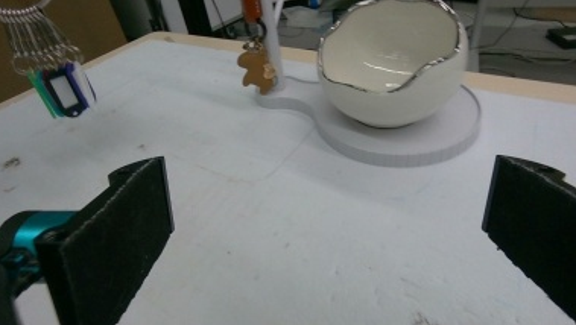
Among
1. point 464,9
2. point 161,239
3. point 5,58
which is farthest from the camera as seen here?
point 464,9

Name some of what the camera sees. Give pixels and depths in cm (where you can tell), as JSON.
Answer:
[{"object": "brown figure charm", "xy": [256, 69], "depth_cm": 37.4}, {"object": "ring", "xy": [17, 9]}]

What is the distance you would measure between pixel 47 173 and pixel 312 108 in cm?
29.8

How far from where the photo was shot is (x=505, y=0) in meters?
1.478

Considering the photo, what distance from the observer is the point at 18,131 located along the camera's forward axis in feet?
1.456

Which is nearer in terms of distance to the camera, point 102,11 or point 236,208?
point 236,208

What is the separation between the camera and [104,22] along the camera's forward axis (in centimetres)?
177.2

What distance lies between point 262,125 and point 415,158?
0.171 metres

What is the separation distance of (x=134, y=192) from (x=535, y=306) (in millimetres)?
232

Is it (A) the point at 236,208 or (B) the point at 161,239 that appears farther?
(A) the point at 236,208

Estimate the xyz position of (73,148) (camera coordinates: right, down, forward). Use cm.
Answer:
(-25.4, -1.7, 39.3)

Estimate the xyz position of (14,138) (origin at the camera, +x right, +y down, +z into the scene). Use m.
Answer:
(-0.355, -0.031, 0.429)

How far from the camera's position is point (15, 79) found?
62.39 inches

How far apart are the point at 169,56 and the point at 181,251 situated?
42.2 centimetres

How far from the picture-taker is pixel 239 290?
22.9 cm

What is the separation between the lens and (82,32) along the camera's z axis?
1709 mm

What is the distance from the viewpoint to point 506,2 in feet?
4.857

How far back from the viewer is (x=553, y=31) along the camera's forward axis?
5.824 ft
